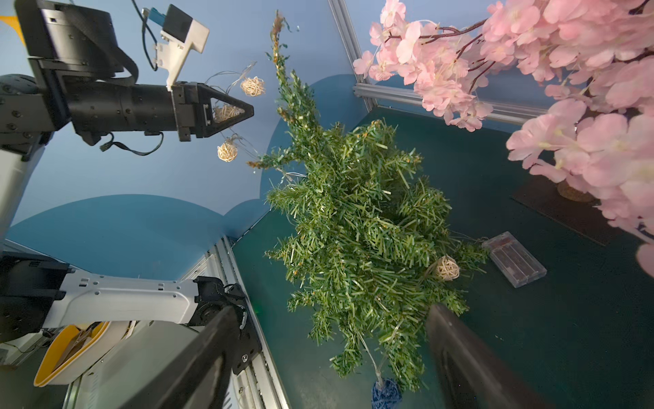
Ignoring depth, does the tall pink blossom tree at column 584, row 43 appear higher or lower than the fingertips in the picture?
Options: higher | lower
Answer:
higher
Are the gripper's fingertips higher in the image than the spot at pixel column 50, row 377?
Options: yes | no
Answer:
yes
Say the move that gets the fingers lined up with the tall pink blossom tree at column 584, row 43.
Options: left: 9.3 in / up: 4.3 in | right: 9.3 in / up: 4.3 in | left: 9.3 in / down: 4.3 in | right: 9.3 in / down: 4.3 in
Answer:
right: 9.3 in / up: 4.3 in
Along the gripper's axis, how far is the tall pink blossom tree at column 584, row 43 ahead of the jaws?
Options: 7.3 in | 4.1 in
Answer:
7.3 in
